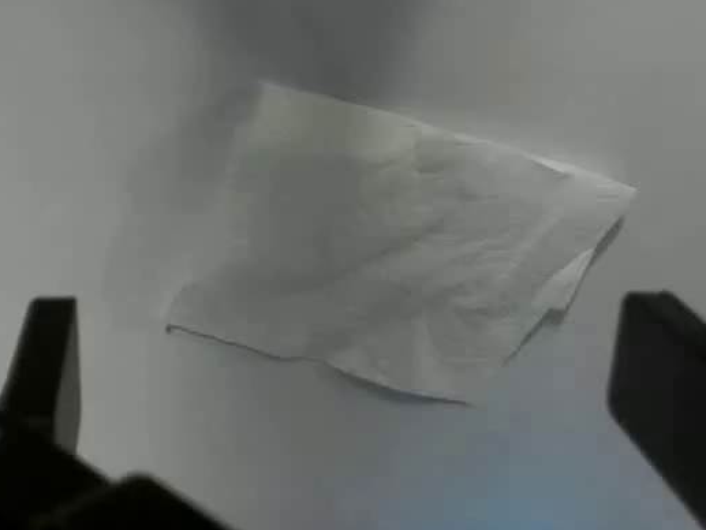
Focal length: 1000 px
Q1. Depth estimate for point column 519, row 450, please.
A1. ~562 mm

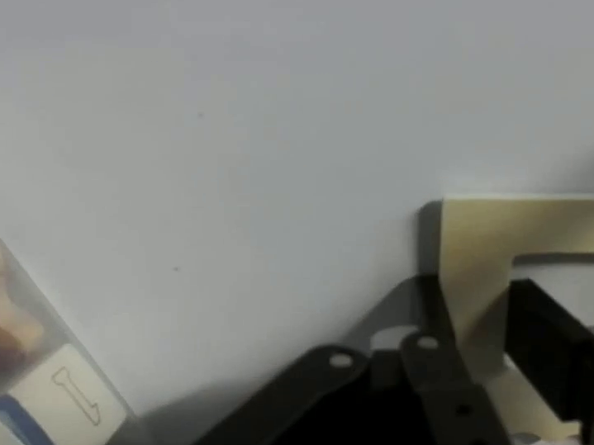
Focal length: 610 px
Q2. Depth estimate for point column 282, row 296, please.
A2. ~174 mm

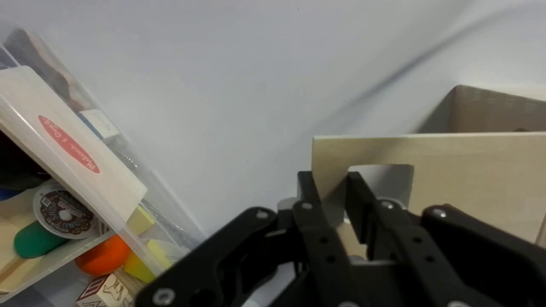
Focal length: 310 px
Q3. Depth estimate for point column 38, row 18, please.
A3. ~270 mm

